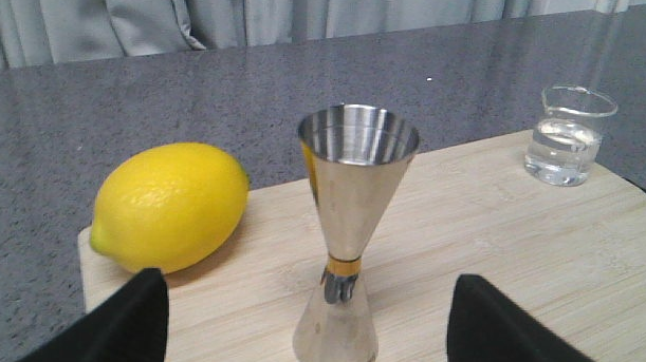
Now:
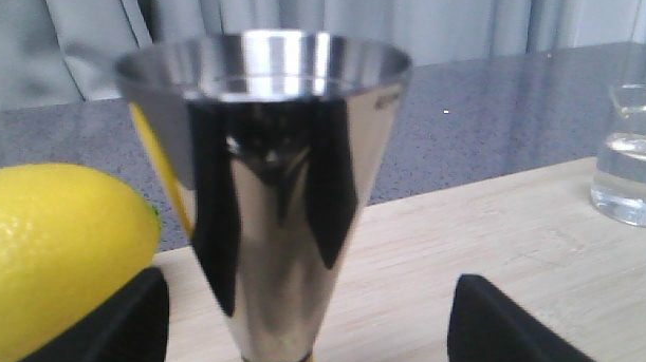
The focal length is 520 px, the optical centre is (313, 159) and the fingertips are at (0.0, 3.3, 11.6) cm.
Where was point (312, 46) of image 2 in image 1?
[377, 115]
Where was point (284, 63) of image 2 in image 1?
[362, 120]
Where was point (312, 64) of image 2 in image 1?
[375, 122]
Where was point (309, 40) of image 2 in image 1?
[375, 111]
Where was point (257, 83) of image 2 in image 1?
[349, 129]
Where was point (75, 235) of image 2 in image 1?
[217, 189]
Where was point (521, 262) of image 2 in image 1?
[471, 207]
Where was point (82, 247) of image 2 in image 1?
[220, 195]
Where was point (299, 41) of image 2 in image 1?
[371, 111]
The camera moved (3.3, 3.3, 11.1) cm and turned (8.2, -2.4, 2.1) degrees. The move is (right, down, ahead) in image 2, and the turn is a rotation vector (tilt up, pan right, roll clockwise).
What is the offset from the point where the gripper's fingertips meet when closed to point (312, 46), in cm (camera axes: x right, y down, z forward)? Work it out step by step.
In image 1: (377, 115)
Lens distortion: small
Without the rotation = (377, 115) rotated by (-8.2, 2.4, -2.1) degrees = (399, 187)
Parallax in y = 187 - 46 = 141 px
Pixels from centre = 187 - 159 = 28 px
Depth = (focal length × move down - pixels from centre × move ahead) / parallax = (520 × 3.3 - 28 × 11.1) / 141 = (1716 - 310.8) / 141 = 1405.2 / 141 = 10.0 cm
Right of the camera = (x - centre x) × depth / focal length = (312 - 313) × 10.0 / 520 = 0.0 cm
Down from the camera = (y - centre y) × depth / focal length = (46 - 159) × 10.0 / 520 = -2.2 cm
Offset = (right, down, depth) - fingertips = (0.0, -2.2, 10.0) - (0.0, 3.3, 11.6) = (0.0, -5.5, -1.6) cm
Between the fingers? no
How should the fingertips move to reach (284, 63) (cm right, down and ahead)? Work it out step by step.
In image 1: (362, 120)
Lens distortion: small
Without the rotation = (362, 120) rotated by (-8.2, 2.4, -2.1) degrees = (384, 192)
Parallax in y = 192 - 63 = 129 px
Pixels from centre = 192 - 159 = 33 px
Depth = (focal length × move down - pixels from centre × move ahead) / parallax = (520 × 3.3 - 33 × 11.1) / 129 = (1716 - 366.3) / 129 = 1349.7 / 129 = 10.5 cm
Right of the camera = (x - centre x) × depth / focal length = (284 - 313) × 10.5 / 520 = -0.6 cm
Down from the camera = (y - centre y) × depth / focal length = (63 - 159) × 10.5 / 520 = -1.9 cm
Offset = (right, down, depth) - fingertips = (-0.6, -1.9, 10.5) - (0.0, 3.3, 11.6) = (-0.6, -5.2, -1.1) cm
Between the fingers? no
